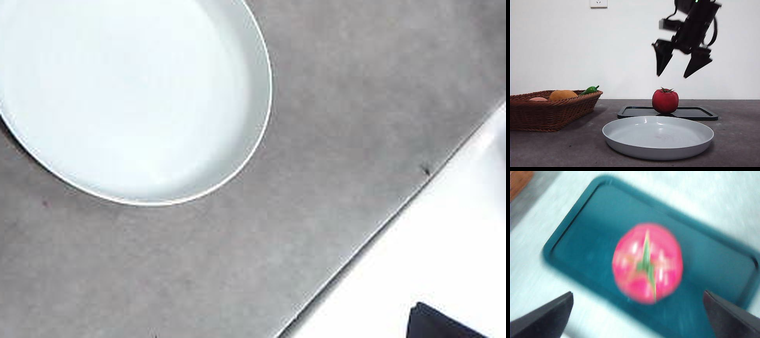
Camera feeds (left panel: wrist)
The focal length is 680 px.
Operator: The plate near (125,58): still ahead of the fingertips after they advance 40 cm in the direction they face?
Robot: No
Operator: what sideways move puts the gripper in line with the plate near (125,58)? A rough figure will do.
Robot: Left by 2 cm
